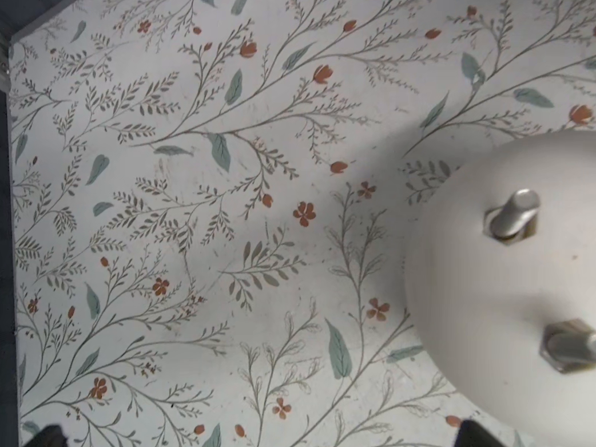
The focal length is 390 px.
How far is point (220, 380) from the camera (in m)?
0.27
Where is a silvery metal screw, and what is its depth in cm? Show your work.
Position in the image: (518, 213)
Endpoints: (496, 237), (535, 192)
Size in pixels = sqrt((535 - 496)**2 + (237 - 192)**2) = 60 px
True size ~ 1.9 cm
Distance from the camera = focal length * true size / size in pixels = 390 * 1.9 / 60 = 12.3 cm
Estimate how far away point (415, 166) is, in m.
0.26
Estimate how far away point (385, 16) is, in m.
0.29
